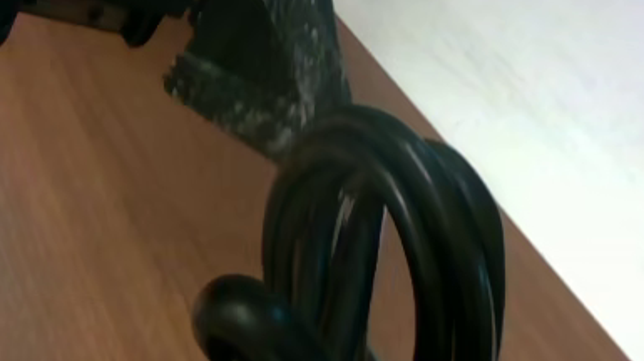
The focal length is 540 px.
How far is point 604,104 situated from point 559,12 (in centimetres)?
10.7

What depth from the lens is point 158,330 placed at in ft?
1.536

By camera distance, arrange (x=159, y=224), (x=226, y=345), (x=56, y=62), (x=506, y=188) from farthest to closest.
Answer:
(x=506, y=188), (x=56, y=62), (x=159, y=224), (x=226, y=345)

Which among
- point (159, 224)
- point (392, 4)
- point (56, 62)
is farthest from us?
point (392, 4)

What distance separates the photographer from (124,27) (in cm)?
17.0

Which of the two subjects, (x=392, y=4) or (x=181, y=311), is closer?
(x=181, y=311)

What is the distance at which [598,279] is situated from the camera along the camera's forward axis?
0.622m

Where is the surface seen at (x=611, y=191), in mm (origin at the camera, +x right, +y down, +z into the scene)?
(307, 11, 580)

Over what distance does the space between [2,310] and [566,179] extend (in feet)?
1.882

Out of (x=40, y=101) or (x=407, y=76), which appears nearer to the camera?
(x=40, y=101)

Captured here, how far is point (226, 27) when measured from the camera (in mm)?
155

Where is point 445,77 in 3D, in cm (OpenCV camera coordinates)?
(16.2, -13.5, 71.2)

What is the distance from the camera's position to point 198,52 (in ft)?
0.530

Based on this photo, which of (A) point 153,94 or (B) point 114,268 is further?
(A) point 153,94

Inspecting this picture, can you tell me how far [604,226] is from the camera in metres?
0.596

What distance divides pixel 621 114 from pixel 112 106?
1.760 feet

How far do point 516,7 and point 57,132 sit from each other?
0.514 metres

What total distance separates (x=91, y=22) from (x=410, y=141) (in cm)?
12.2

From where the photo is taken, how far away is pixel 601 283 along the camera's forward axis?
2.031ft

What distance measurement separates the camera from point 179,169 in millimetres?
575

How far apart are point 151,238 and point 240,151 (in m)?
0.151

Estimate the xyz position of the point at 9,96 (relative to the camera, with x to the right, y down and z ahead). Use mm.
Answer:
(-329, -89, 560)

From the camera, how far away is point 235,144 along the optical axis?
621mm
